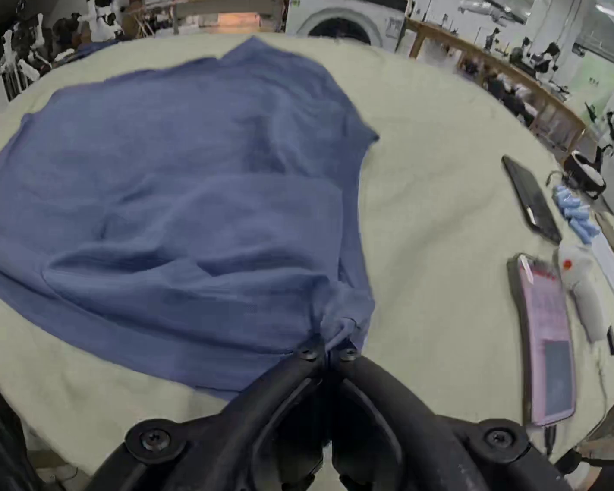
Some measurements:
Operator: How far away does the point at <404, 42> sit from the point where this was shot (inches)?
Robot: Approximately 36.3 in.
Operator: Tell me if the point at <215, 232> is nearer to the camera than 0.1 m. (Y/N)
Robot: N.
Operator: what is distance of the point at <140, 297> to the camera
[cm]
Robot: Approximately 16.9 cm.
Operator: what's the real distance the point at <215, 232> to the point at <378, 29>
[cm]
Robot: Approximately 132.4 cm.
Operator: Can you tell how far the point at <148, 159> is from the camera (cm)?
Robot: Approximately 25.8 cm.
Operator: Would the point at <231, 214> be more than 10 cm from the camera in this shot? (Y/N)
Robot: Y.
